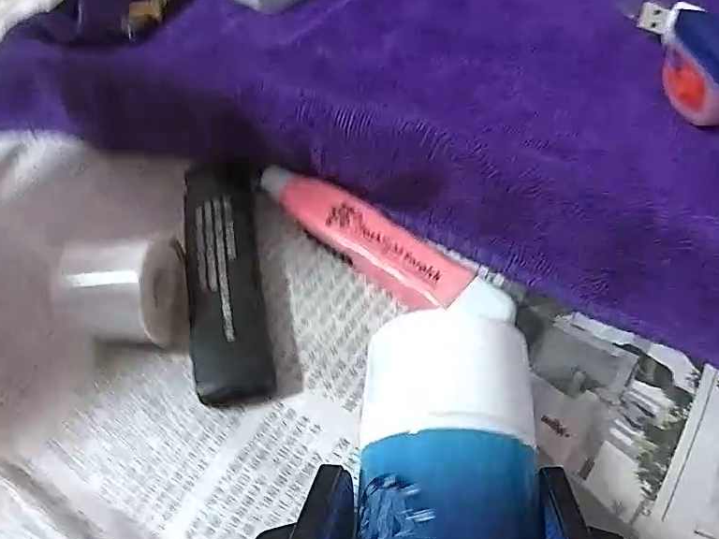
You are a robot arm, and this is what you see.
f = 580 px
Operator: Does the pink tube at pixel (378, 242) surpass 31 millimetres in width?
Robot: No
Operator: Depth comparison between the white roll at pixel (116, 289) and the pink tube at pixel (378, 242): which is farther? Tell me briefly.
Robot: The pink tube is the more distant one.
Operator: Tell me how far into the scene the black tube at pixel (226, 284) sits, measured from the camera. A rough figure will do. Tell me briefly.
Robot: 145 millimetres.
